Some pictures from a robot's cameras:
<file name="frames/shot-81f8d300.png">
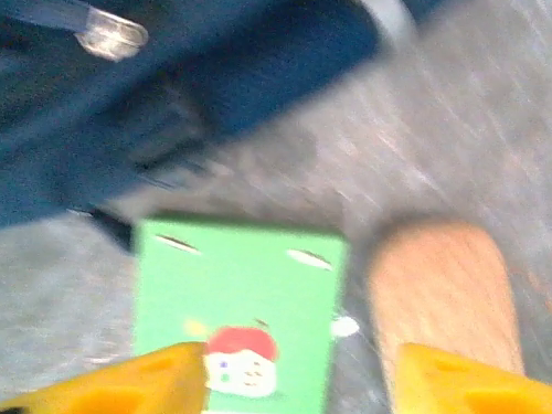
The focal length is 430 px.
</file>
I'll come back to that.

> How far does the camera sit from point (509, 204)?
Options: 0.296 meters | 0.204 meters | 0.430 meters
0.204 meters
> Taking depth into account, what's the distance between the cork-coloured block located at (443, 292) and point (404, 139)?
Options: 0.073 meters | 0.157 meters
0.073 meters
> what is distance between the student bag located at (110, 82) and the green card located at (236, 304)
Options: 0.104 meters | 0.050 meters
0.104 meters
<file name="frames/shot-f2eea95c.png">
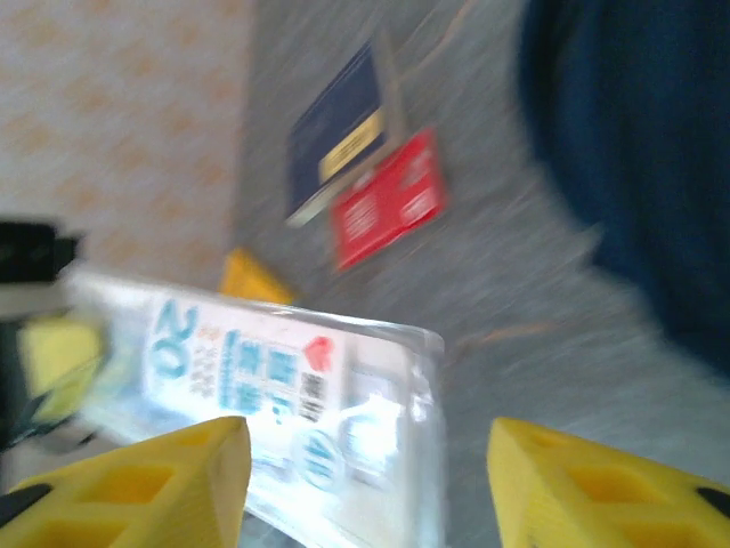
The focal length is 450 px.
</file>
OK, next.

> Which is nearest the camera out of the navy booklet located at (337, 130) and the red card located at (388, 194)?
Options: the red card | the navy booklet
the red card
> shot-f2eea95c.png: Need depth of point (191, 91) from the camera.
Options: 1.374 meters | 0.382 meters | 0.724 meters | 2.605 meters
0.724 meters
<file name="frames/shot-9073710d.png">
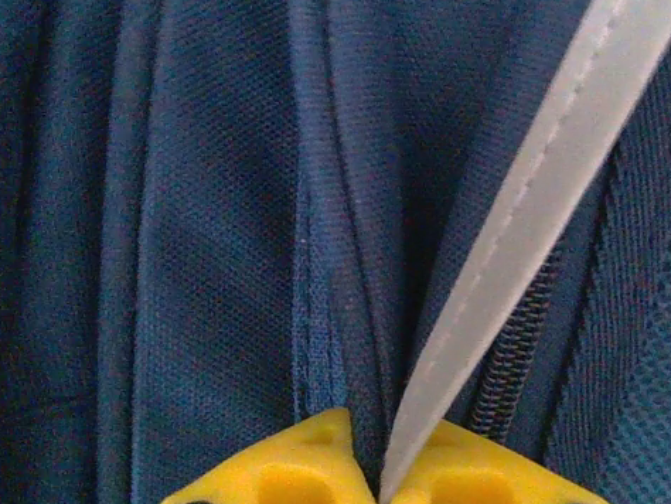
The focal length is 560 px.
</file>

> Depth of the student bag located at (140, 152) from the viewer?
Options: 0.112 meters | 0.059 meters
0.112 meters
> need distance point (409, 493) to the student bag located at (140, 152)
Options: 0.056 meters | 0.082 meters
0.082 meters
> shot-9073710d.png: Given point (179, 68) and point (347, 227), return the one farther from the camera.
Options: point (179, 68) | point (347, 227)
point (179, 68)
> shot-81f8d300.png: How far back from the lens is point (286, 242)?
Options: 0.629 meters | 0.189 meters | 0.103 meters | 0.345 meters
0.189 meters
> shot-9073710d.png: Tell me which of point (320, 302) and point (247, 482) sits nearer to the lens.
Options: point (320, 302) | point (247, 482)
point (247, 482)
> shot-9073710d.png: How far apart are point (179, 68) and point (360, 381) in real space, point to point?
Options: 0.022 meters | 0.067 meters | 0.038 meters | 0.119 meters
0.067 meters
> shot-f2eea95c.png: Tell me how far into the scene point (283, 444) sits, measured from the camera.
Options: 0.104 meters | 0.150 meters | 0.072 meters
0.150 meters
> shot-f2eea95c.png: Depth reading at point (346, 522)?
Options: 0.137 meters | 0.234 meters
0.137 meters
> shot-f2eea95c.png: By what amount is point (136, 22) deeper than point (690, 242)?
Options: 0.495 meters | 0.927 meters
0.495 meters
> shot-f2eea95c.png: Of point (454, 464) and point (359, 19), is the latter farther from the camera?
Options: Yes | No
Yes
